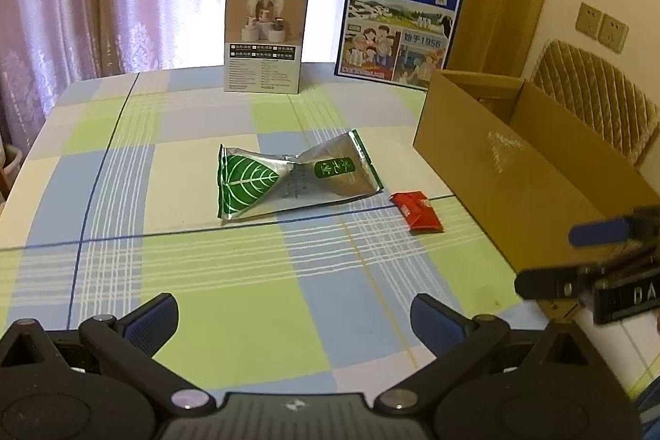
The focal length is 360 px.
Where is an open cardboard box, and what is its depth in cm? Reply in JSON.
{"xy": [527, 174], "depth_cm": 30.7}
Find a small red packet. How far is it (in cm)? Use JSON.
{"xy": [417, 217], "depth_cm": 37.9}
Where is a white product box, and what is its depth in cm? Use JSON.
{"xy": [266, 42], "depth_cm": 52.9}
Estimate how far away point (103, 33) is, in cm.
113.3
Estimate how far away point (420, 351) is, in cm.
27.4
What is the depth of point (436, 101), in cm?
43.1
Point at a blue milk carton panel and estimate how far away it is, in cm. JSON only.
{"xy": [400, 14], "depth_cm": 57.1}
